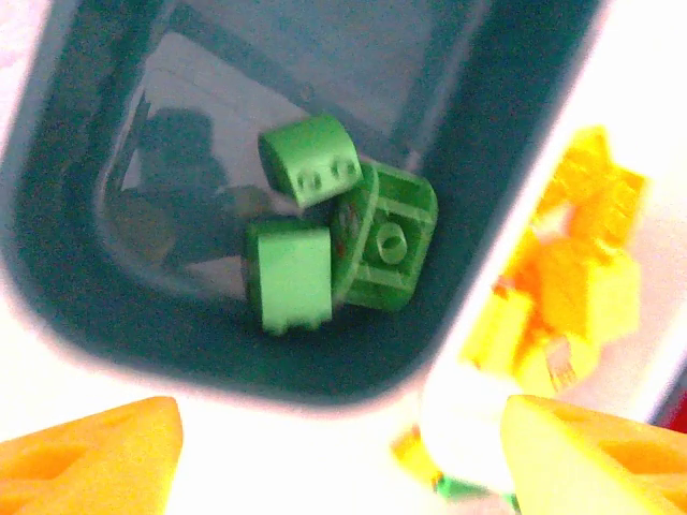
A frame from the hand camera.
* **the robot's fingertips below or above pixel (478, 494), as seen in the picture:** above
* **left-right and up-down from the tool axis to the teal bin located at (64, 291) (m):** left by 0.089 / up by 0.003
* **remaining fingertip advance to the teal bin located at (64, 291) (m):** 0.049
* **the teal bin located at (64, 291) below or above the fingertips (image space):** above
